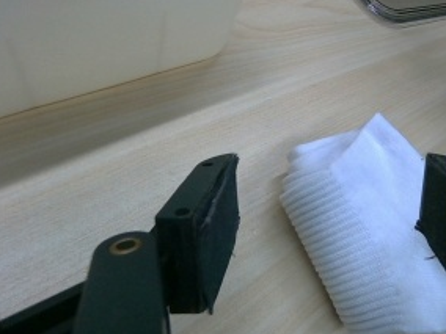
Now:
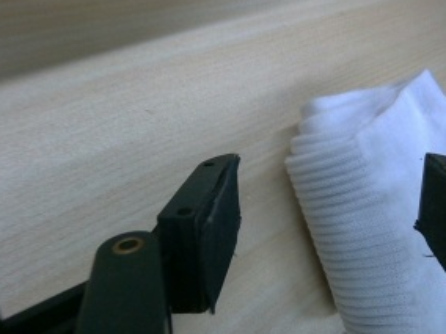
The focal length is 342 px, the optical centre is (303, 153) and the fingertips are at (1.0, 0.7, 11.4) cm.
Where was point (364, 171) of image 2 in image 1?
[340, 192]
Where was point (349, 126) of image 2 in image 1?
[325, 162]
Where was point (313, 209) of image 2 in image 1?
[305, 229]
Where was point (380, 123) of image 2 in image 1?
[347, 154]
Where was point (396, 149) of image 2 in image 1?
[363, 174]
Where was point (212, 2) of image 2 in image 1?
[213, 89]
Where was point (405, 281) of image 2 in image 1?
[391, 276]
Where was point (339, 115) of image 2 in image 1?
[317, 155]
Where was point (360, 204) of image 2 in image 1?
[341, 218]
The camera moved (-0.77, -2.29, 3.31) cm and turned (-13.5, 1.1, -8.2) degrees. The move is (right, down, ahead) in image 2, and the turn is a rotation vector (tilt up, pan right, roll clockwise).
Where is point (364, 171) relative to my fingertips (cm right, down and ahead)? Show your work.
Match in image 1: (340, 192)
Lens distortion: small
Corrected for the turn = (340, 192) rotated by (13.5, -1.1, 8.2) degrees = (333, 116)
Parallax in y = 116 - 171 = -55 px
Pixels from centre = 116 - 153 = -37 px
Depth = (focal length * move down - pixels from centre * move ahead) / parallax = (342 * (-2.29) - (-37) * 3.31) / (-55) = (-783.18 - (-122.47)) / (-55) = -660.71 / (-55) = 12.0 cm
Right of the camera = (x - centre x) * depth / focal length = (364 - 303) * 12.0 / 342 = 2.1 cm
Down from the camera = (y - centre y) * depth / focal length = (171 - 153) * 12.0 / 342 = 0.6 cm
From the fingertips = (right, down, depth) - fingertips = (2.1, 0.6, 12.0) - (1.0, 0.7, 11.4) = (1.1, -0.1, 0.6) cm
Between the fingers? maybe
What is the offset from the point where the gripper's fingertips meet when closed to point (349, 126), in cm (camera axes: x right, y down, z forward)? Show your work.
Match in image 1: (325, 162)
Lens distortion: small
Corrected for the turn = (325, 162) rotated by (13.5, -1.1, 8.2) degrees = (323, 83)
Parallax in y = 83 - 126 = -43 px
Pixels from centre = 83 - 153 = -70 px
Depth = (focal length * move down - pixels from centre * move ahead) / parallax = (342 * (-2.29) - (-70) * 3.31) / (-43) = (-783.18 - (-231.7)) / (-43) = -551.48 / (-43) = 12.8 cm
Right of the camera = (x - centre x) * depth / focal length = (349 - 303) * 12.8 / 342 = 1.7 cm
Down from the camera = (y - centre y) * depth / focal length = (126 - 153) * 12.8 / 342 = -1.0 cm
From the fingertips = (right, down, depth) - fingertips = (1.7, -1.0, 12.8) - (1.0, 0.7, 11.4) = (0.7, -1.7, 1.4) cm
Between the fingers? no
